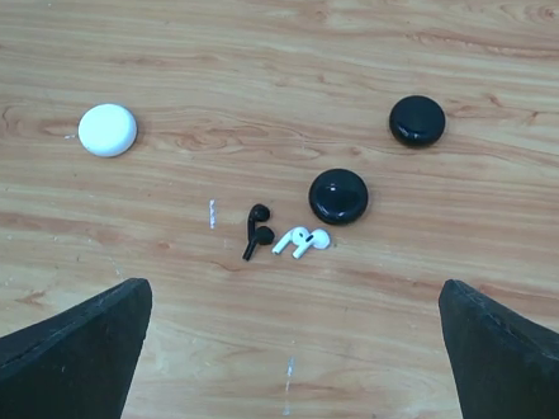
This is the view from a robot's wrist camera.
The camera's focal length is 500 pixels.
Check: the black earbud at pixel column 263, row 235 lies to the left of the end effector? Answer yes or no.
Answer:
yes
How far in the gripper's pointing direction does the black earbud at pixel column 263, row 235 lie beyond the fingertips? No need to be exact.
Answer:
0.18 meters
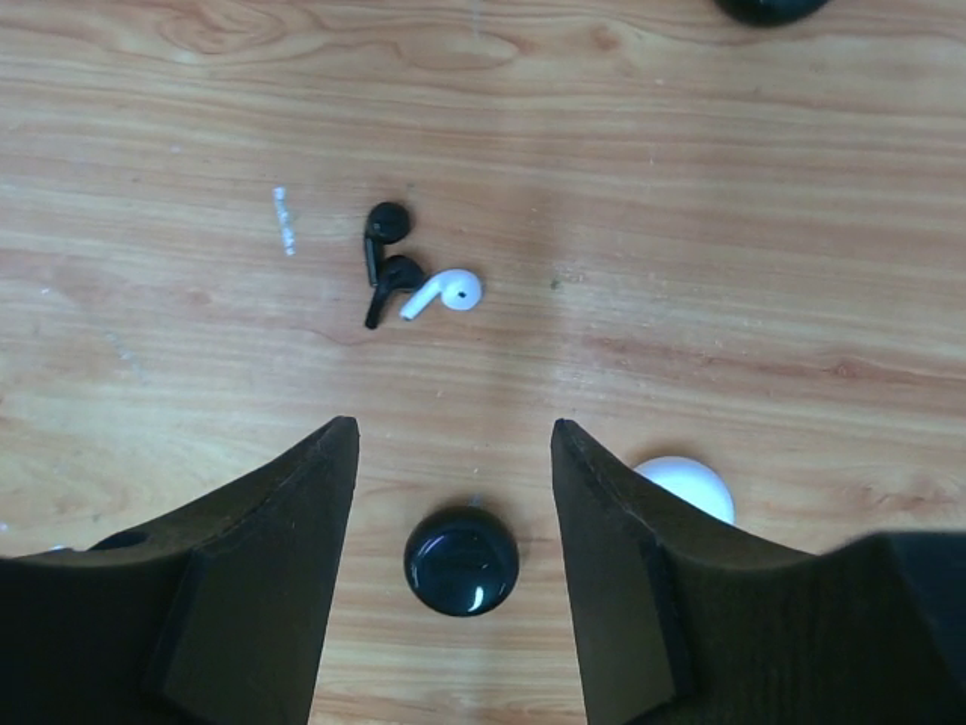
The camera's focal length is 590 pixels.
How far in the gripper's pointing direction does the white stemmed earbud at pixel column 458, row 286 lie beyond the fingertips? No need to be exact.
Answer:
0.09 meters
